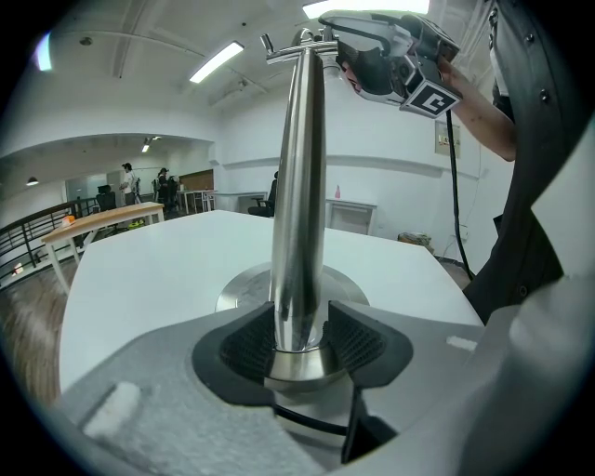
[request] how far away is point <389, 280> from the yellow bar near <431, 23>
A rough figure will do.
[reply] no yellow bar in view
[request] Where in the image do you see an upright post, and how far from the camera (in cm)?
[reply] <298, 177>, 8cm
